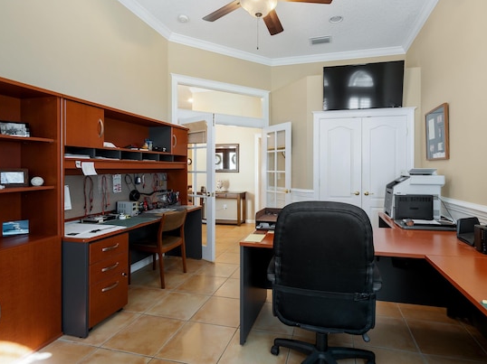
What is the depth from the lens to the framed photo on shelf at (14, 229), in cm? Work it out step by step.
Edge pixels: (2, 229), (29, 226)
Actual size parallel to the image plane ≈ 21.0 cm
Size in the image = √((29 − 2)² + (229 − 226)²) = 27 px
Focal length ≈ 250 px
Depth = focal length × actual size / size in the image = 250 × 21.0 / 27 = 194.4 cm
